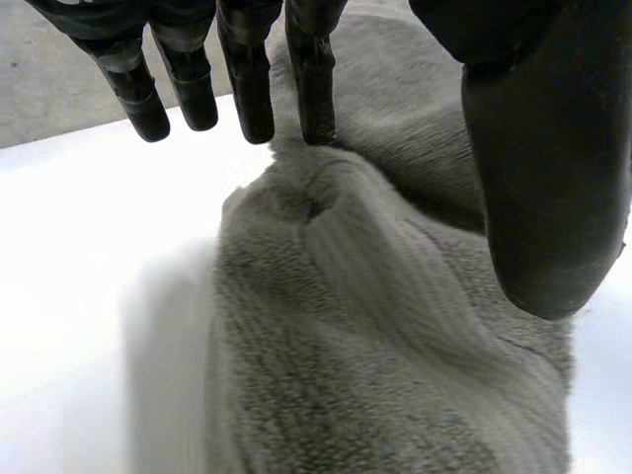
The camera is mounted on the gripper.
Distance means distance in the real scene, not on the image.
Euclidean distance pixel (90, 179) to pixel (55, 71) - 23.2cm.
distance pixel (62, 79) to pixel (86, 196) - 26.6cm.
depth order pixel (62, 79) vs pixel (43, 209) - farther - Pixel (62, 79).
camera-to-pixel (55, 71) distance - 54.5cm.
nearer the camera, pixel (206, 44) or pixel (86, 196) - Pixel (86, 196).
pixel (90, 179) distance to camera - 43.6cm.
